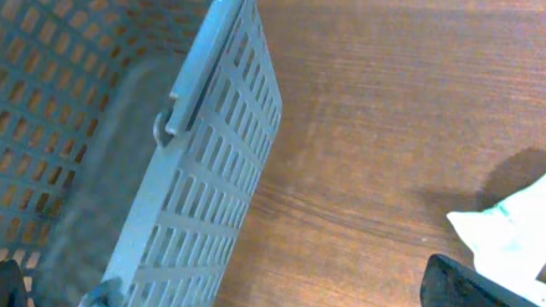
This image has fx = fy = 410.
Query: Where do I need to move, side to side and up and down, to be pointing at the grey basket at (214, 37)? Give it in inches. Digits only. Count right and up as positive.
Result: -0.2, +1.0
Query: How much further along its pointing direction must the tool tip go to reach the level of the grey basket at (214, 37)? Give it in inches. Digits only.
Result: 5.7
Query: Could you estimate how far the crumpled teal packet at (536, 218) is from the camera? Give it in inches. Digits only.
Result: 13.9
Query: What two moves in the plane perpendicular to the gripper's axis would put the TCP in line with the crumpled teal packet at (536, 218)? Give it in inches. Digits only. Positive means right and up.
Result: +10.8, -5.8
